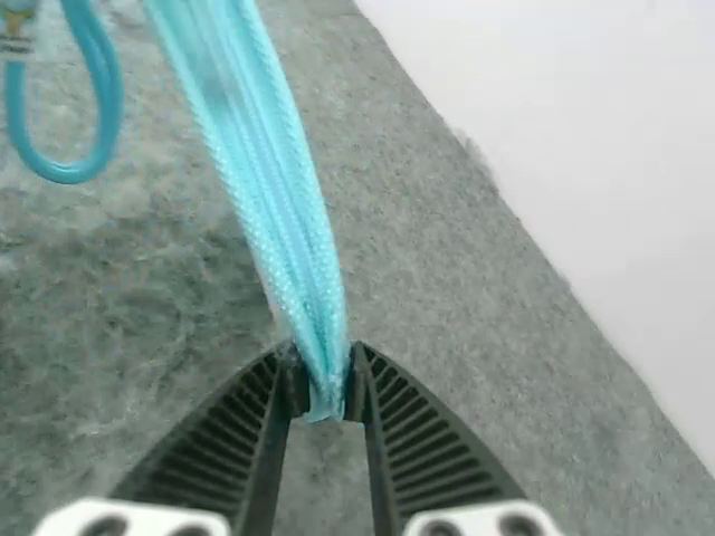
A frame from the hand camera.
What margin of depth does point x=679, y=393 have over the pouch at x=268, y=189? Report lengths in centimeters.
35.7 centimetres
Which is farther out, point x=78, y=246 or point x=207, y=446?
point x=78, y=246
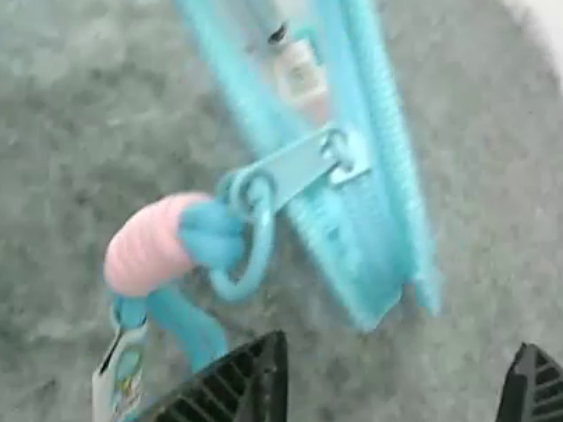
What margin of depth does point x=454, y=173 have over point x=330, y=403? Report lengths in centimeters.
9.5 centimetres
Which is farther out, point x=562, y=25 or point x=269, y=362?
point x=562, y=25
